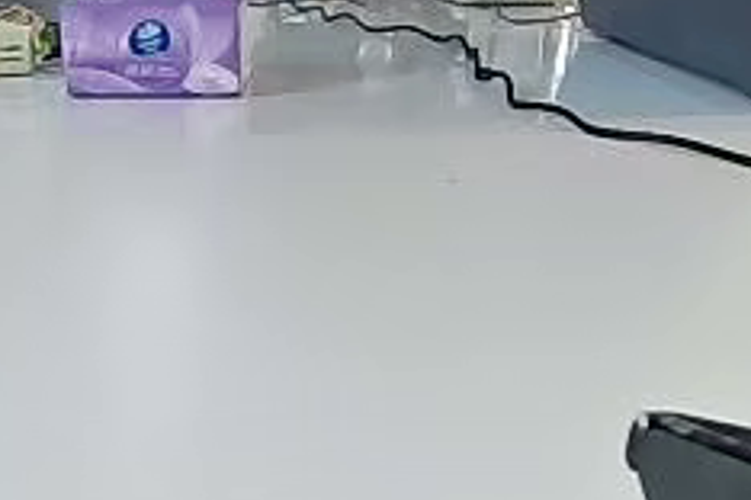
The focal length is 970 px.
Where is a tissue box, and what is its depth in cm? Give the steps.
Location: (155, 36)
Opposite edges: (62, 38), (242, 38)
Span in pixels = 242 - 62 = 180 px
Real span ≈ 11.9 cm
Depth = focal length * real span / span in pixels = 970 * 11.9 / 180 = 64.1 cm
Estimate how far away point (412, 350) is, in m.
0.305
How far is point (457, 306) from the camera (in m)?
0.333
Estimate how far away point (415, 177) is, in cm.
46.3
